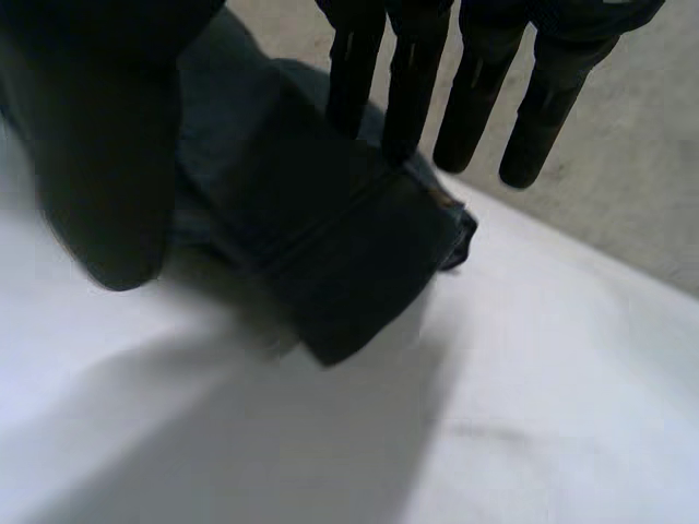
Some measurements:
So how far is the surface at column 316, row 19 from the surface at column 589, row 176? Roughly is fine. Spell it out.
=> forty-seven centimetres
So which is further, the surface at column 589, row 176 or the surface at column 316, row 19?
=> the surface at column 316, row 19
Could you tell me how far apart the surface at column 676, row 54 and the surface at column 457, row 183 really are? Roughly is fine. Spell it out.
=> twenty-nine centimetres
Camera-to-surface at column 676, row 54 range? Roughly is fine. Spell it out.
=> fifty centimetres
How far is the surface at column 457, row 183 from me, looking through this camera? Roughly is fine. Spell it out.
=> sixty-two centimetres
